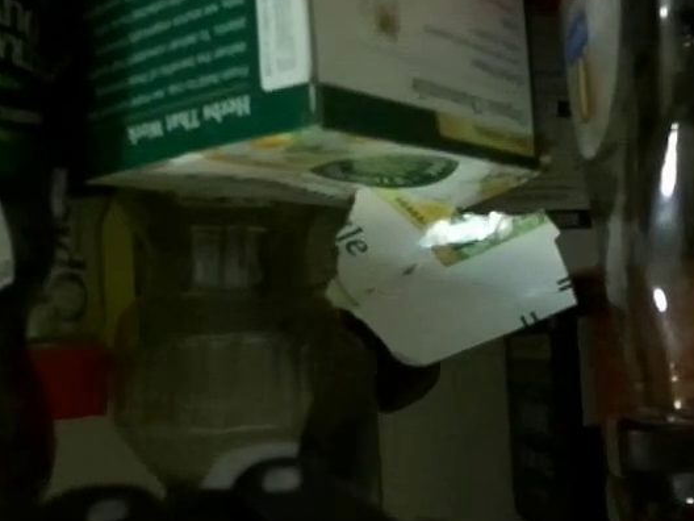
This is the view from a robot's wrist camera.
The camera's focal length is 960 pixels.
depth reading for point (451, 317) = 24.8 centimeters
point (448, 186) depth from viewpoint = 22.0 centimeters
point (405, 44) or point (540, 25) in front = Point (405, 44)
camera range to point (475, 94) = 20.5 centimeters
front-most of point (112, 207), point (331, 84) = Point (331, 84)
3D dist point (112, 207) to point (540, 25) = 14.9 centimeters
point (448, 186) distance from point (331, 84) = 5.8 centimeters
